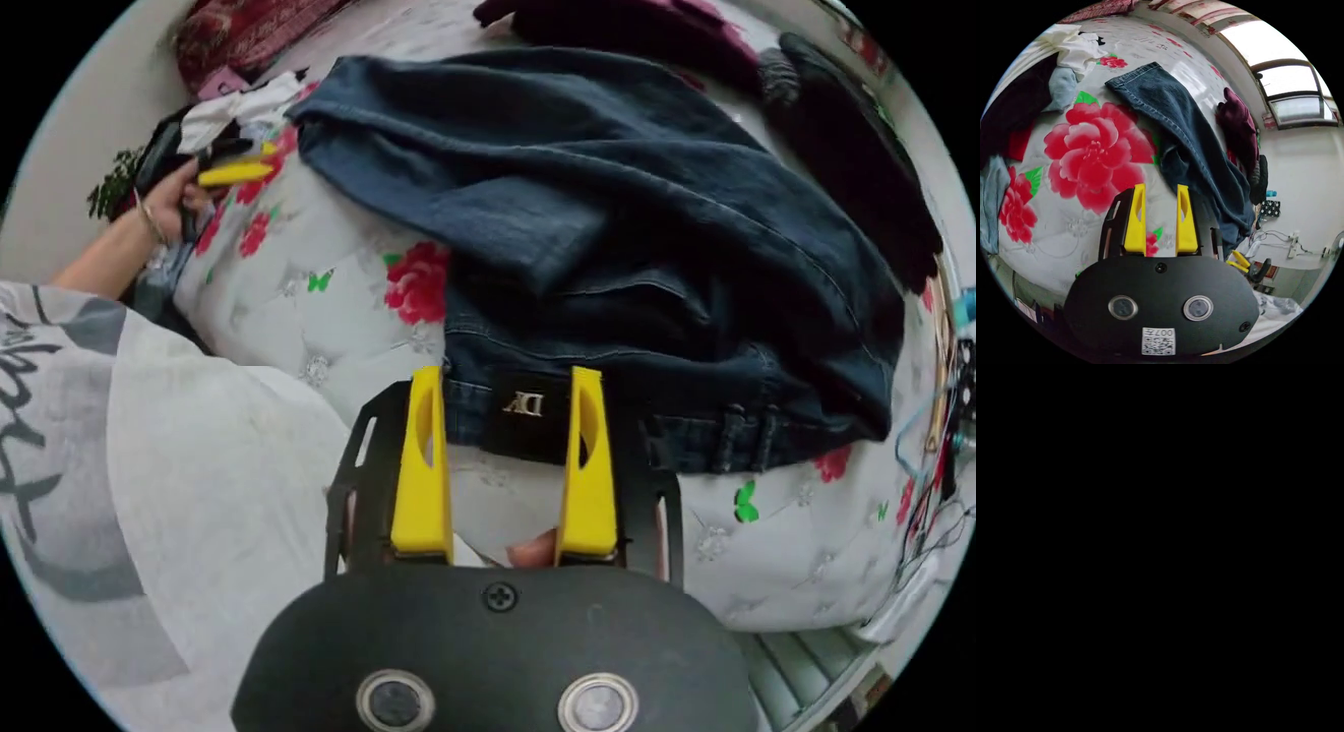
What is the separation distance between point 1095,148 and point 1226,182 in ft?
1.18

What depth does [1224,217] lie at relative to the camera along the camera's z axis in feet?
1.15

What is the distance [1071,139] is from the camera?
121 millimetres

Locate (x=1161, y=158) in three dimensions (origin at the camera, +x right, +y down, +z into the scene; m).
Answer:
(-0.003, -0.052, 0.206)

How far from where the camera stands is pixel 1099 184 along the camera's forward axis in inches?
5.80

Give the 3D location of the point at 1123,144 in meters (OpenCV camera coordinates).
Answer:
(-0.069, -0.071, 0.170)

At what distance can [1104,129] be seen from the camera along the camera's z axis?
0.15 meters

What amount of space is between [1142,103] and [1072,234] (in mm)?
260

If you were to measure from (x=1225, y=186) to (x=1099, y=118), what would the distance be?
1.255ft

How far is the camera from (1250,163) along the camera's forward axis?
0.49 meters

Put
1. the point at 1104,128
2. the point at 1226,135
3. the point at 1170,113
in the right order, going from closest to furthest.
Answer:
the point at 1104,128 < the point at 1170,113 < the point at 1226,135

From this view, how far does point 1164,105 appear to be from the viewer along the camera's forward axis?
0.594 feet

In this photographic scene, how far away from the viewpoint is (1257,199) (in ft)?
2.05

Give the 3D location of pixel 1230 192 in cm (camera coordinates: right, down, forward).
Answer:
(23.7, 2.5, 33.1)

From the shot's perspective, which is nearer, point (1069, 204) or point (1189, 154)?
point (1069, 204)

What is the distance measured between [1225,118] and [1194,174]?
327 millimetres

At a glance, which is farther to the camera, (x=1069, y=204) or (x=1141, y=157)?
(x=1141, y=157)

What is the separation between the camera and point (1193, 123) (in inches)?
9.63

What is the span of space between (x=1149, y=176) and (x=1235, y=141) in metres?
0.46

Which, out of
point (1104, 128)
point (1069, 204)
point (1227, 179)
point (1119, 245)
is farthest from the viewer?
point (1227, 179)

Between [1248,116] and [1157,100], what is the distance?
41.9 centimetres

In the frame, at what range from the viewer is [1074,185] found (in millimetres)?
126
